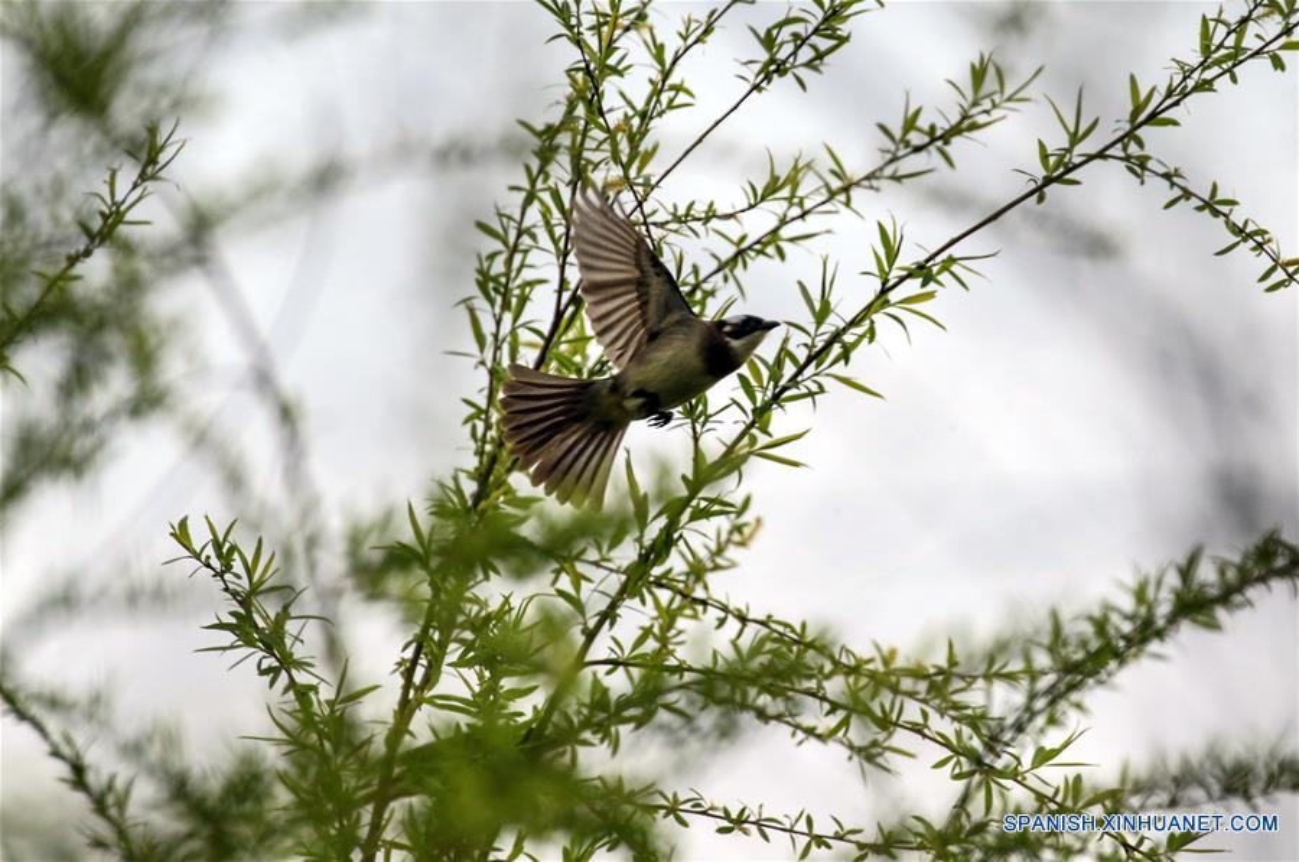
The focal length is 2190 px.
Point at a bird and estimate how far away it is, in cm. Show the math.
Location: (634, 348)
Endpoints: (547, 493), (666, 267)
Size in the image = √((666 − 547)² + (493 − 267)²) = 255 px
Physical size ≈ 16.0 cm
Distance from the camera = focal length × physical size / size in the image = 2190 × 16.0 / 255 = 137.4 cm
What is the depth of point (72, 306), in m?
1.017
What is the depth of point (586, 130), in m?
1.129
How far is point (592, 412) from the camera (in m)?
1.412
